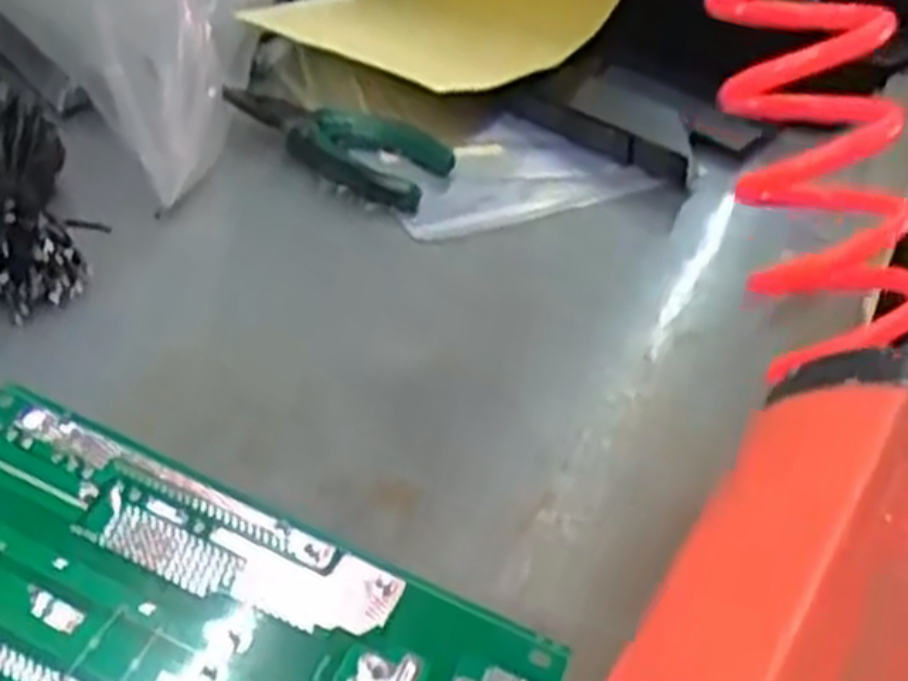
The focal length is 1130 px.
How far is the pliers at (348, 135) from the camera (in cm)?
62.6
